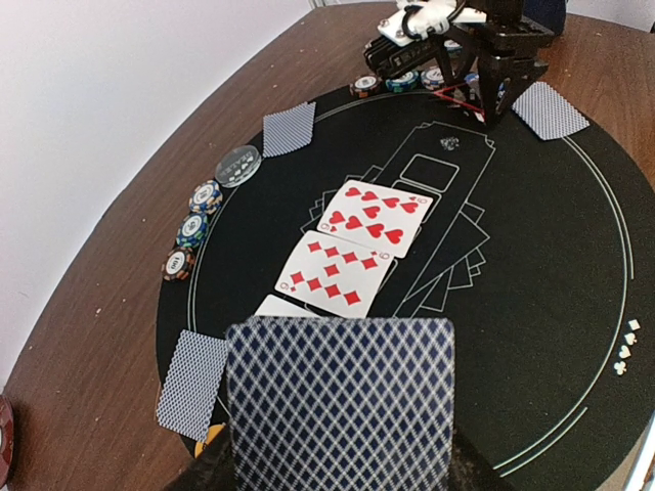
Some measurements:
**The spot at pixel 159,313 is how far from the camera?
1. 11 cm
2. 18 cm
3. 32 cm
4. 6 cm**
3

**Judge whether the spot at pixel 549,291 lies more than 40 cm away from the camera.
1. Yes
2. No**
2

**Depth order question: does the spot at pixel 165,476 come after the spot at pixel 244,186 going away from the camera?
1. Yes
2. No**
2

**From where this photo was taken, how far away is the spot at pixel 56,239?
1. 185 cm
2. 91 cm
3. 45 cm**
3

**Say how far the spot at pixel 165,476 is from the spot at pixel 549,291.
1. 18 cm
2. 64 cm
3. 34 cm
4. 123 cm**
3

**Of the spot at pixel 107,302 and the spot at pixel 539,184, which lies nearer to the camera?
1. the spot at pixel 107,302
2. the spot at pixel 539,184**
2

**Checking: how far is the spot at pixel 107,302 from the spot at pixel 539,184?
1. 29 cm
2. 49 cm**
2

